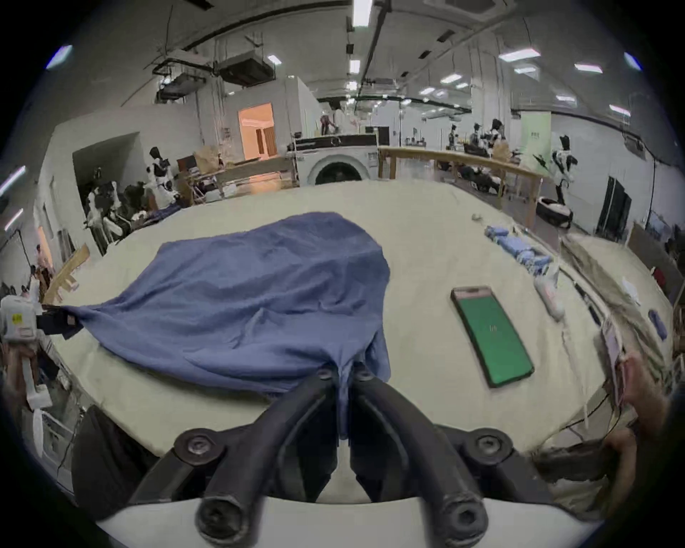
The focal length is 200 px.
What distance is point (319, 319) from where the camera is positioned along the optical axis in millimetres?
255

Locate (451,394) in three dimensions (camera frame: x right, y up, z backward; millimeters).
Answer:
(114, -125, -168)

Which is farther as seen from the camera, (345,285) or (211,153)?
(211,153)

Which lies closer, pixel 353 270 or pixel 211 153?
pixel 353 270

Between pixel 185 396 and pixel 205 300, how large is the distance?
0.549ft

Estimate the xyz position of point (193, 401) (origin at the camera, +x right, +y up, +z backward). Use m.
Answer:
(-0.174, -0.149, -0.163)

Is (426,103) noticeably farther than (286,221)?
Yes

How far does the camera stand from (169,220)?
0.826m

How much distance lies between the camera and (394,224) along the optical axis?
1.636ft

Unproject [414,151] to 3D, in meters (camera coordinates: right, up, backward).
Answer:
(0.498, 0.852, -1.190)

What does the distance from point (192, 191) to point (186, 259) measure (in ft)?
15.200

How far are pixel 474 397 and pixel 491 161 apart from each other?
5.738 ft

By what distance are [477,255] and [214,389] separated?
1.668ft

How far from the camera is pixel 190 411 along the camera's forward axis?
0.498ft

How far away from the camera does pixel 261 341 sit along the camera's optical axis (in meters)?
0.220

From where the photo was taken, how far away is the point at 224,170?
1.336 m

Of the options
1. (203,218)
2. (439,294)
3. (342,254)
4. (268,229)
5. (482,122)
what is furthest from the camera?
(482,122)

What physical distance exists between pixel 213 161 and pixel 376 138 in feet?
4.353

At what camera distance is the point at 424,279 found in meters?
0.323

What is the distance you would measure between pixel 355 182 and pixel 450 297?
2.771ft

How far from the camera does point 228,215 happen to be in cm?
70.8

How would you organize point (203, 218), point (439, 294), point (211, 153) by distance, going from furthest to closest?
1. point (211, 153)
2. point (203, 218)
3. point (439, 294)

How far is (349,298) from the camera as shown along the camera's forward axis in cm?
28.6
